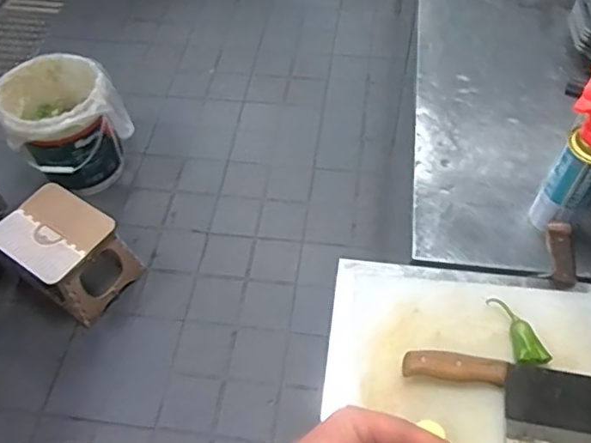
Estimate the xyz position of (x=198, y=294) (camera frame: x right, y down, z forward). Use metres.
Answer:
(-0.291, 0.221, 1.719)

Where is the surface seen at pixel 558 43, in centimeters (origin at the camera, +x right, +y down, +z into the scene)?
(49.4, -33.5, 106.3)

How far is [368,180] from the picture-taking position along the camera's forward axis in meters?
2.04

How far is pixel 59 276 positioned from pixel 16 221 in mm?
223

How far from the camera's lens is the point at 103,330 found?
5.342 ft

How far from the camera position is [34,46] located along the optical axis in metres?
2.35

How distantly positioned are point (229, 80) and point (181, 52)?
276 mm

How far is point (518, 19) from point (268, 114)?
4.019 feet

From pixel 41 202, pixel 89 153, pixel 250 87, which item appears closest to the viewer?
pixel 41 202

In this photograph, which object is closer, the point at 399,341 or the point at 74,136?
the point at 399,341

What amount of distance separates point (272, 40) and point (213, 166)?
741 millimetres

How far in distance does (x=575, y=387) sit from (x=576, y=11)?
670 millimetres

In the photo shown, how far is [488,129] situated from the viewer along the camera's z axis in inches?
36.70

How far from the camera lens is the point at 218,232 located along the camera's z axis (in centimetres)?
185.5

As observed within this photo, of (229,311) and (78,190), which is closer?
(229,311)

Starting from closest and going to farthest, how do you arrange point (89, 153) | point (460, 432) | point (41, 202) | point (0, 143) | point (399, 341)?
point (460, 432), point (399, 341), point (41, 202), point (89, 153), point (0, 143)

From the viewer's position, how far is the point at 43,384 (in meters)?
1.51

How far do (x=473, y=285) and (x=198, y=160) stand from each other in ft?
4.82

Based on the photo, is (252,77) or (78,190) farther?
(252,77)

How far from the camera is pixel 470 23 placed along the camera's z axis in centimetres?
111.4

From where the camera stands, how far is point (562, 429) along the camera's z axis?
2.037 ft

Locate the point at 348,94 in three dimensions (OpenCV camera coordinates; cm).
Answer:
(21.2, -51.1, 227.9)

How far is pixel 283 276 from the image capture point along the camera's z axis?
5.917 ft
